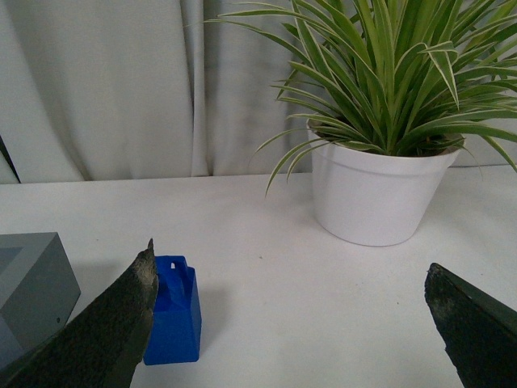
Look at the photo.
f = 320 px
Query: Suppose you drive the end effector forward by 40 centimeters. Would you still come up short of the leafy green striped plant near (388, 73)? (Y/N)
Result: N
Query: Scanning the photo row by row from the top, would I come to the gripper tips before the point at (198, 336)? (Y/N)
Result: Y.
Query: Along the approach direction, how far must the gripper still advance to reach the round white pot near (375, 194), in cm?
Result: Something like 23.7 centimeters.
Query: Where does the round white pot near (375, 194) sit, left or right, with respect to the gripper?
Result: Going by the photo, right.
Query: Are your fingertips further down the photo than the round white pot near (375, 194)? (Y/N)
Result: Y.
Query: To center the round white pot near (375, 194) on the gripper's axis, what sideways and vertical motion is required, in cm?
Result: You'd move 12.1 centimeters to the right and 10.6 centimeters down.
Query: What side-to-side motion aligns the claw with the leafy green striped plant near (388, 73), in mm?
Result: About 119 millimeters to the right, I think.
